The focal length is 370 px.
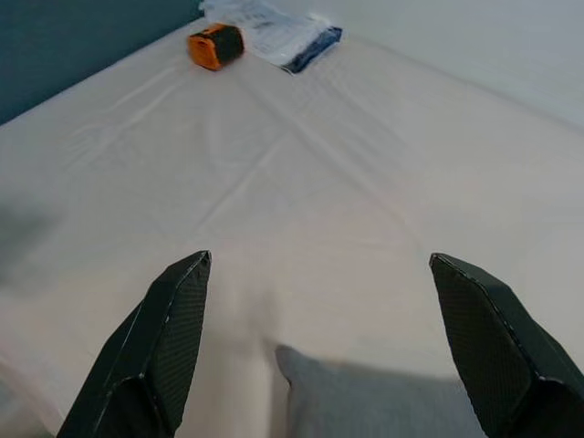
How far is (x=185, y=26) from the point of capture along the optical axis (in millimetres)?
810

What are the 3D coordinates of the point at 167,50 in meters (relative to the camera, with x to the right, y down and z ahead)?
(-0.251, -0.336, 0.756)

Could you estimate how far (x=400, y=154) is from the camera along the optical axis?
58.2 centimetres

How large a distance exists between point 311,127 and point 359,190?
15.7cm

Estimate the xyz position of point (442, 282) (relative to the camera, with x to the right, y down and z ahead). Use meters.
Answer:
(0.044, 0.020, 0.106)

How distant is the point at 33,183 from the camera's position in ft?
1.707

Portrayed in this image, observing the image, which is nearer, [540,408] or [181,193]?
[540,408]

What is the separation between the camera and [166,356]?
7.5 cm

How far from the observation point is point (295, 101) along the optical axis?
26.10 inches

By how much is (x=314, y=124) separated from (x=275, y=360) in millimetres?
395

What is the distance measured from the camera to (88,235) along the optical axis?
471 millimetres

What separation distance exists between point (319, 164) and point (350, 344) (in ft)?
0.906

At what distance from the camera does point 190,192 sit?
1.709 ft

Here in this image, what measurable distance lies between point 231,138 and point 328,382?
1.409 feet

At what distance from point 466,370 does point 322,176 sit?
462 mm

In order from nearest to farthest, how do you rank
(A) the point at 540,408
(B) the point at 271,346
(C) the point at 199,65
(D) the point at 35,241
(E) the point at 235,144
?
(A) the point at 540,408, (B) the point at 271,346, (D) the point at 35,241, (E) the point at 235,144, (C) the point at 199,65

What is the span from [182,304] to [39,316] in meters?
0.414

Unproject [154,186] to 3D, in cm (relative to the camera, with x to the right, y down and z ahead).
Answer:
(-19.3, -4.0, 52.7)

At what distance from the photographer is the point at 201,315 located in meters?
0.101

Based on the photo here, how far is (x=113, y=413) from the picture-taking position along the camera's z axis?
0.063 meters

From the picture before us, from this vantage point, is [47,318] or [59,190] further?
[59,190]

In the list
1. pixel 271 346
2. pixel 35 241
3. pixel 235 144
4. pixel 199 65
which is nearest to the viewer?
pixel 271 346

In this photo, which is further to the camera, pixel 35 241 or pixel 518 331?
pixel 35 241
